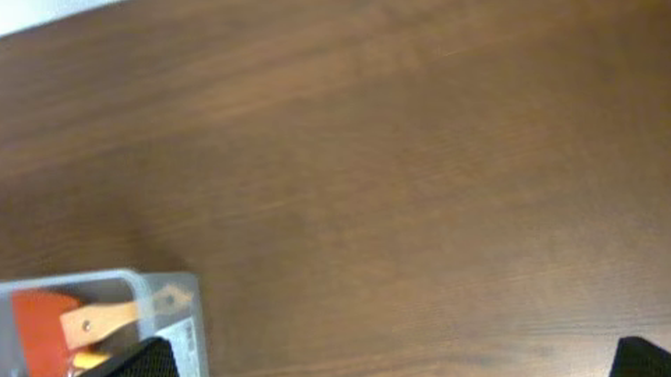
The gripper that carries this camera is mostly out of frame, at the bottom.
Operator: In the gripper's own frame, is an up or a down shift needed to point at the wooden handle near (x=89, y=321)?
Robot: Move down.
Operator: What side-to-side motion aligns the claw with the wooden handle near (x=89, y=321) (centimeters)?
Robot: Estimate: 28.1 cm left.
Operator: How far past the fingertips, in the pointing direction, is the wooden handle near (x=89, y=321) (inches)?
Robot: About 10.2 in along the axis.
